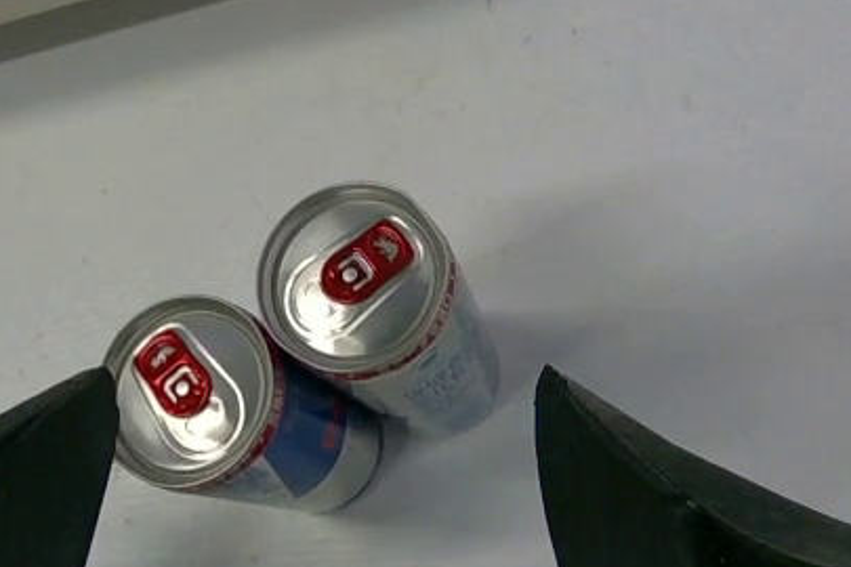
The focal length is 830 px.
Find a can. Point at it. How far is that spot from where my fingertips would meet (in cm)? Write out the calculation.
Where the fingertips would meet: at (322, 394), depth ≈ 14.9 cm
Can: at (364, 290), depth ≈ 21.2 cm
Forward = object depth - fingertip depth = 21.2 - 14.9 = 6.3 cm
Right of the fingertips ≈ 0.9 cm
Down from the fingertips ≈ -1.9 cm
Distance = √(forward² + right² + down²) = √(6.3² + 0.9² + (-1.9)²) = 6.6 cm
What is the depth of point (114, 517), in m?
0.355
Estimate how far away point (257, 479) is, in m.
0.226
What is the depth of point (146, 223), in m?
0.393
